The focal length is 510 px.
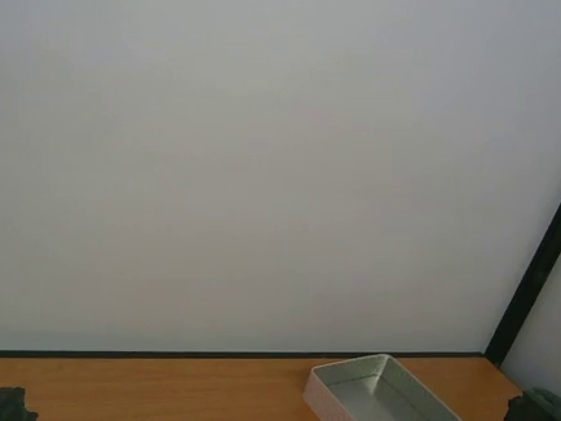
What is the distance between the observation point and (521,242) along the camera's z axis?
38.91 inches

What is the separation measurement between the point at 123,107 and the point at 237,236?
25.0 cm

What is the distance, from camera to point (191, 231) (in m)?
0.730

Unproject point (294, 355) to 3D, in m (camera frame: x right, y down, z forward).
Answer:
(0.024, 0.254, 0.875)

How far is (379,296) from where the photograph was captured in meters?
0.914

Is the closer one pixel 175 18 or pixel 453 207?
pixel 175 18

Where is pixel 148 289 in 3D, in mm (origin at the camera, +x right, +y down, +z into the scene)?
(-198, 119, 745)

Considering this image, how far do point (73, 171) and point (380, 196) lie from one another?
1.520 feet

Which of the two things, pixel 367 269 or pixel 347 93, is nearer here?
pixel 347 93

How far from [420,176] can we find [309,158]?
204 millimetres

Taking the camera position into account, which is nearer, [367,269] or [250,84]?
[250,84]

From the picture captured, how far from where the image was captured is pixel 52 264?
2.221 feet

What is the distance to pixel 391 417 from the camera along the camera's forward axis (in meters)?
0.753

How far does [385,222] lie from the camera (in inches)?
33.37

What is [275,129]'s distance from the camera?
2.330 ft

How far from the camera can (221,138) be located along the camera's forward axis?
2.258ft

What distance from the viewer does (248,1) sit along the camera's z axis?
2.058ft

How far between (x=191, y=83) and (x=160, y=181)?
13.7cm

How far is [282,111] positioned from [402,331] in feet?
1.688

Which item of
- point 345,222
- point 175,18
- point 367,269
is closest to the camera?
point 175,18

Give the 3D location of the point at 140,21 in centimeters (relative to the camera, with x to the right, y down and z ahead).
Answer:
(-16.4, -22.1, 59.4)

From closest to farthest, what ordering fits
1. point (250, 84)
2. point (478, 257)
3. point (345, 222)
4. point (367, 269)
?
1. point (250, 84)
2. point (345, 222)
3. point (367, 269)
4. point (478, 257)

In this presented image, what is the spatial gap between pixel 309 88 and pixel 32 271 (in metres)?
0.452
